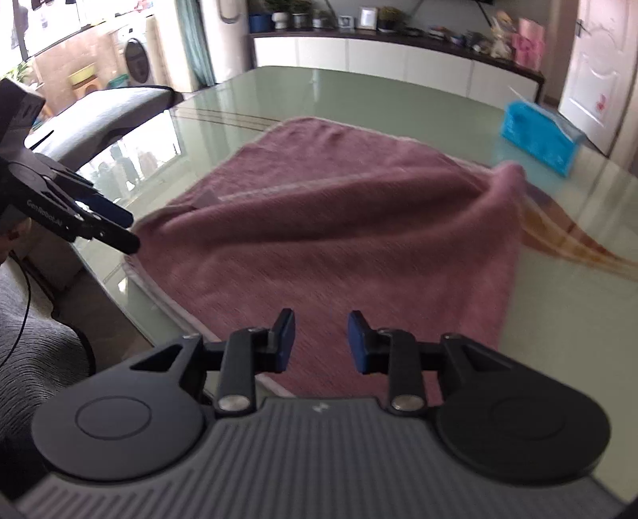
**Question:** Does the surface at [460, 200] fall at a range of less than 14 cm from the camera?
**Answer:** nope

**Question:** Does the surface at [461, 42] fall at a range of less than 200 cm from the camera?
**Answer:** yep

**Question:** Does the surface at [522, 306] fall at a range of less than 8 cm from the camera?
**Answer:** nope

